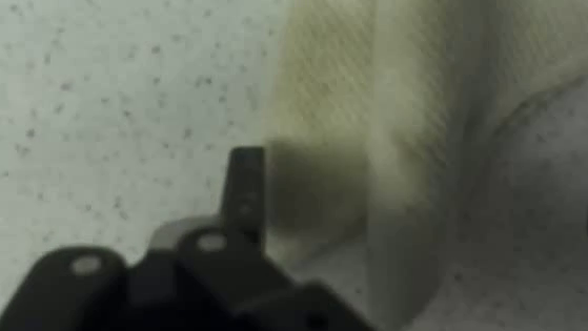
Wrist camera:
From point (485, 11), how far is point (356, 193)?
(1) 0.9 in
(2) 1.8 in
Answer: (2) 1.8 in
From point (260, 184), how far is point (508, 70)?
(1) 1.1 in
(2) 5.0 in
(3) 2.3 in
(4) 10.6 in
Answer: (3) 2.3 in
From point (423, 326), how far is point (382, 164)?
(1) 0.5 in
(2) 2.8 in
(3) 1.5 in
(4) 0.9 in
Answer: (2) 2.8 in
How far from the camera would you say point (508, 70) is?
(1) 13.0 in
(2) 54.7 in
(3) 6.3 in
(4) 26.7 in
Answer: (3) 6.3 in
